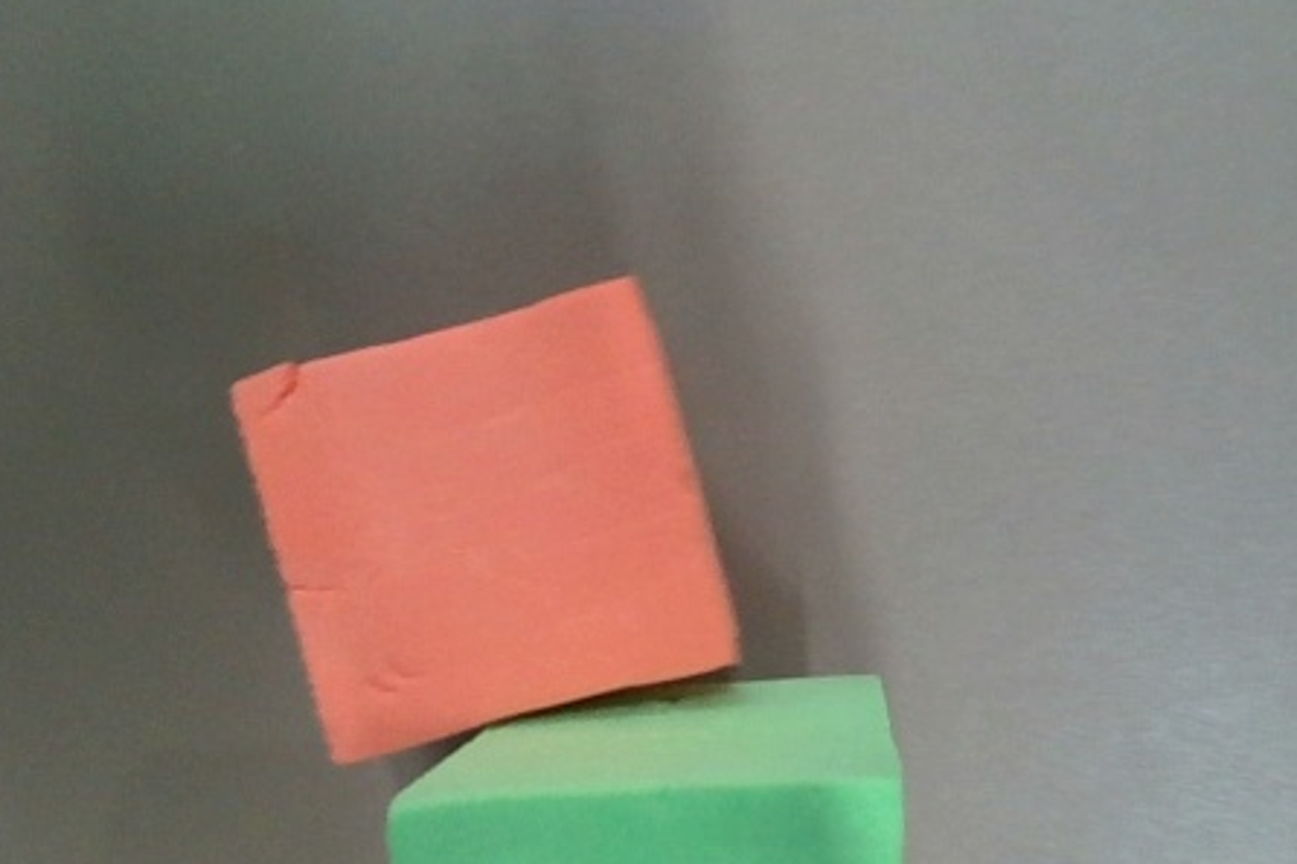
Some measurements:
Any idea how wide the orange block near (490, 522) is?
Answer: 60 mm
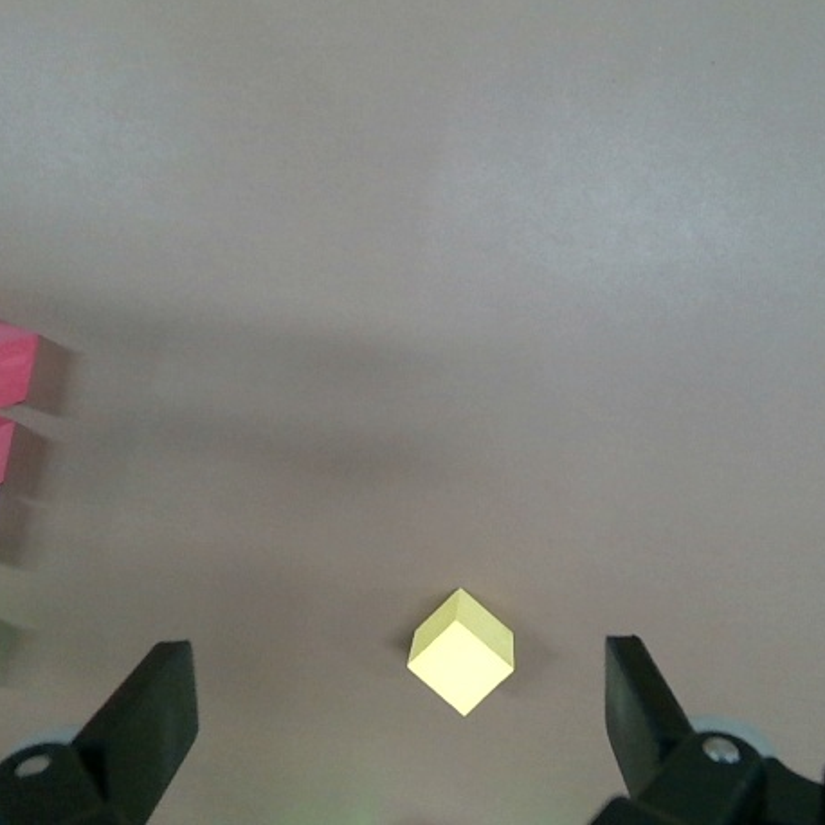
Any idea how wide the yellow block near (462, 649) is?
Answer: 81 mm
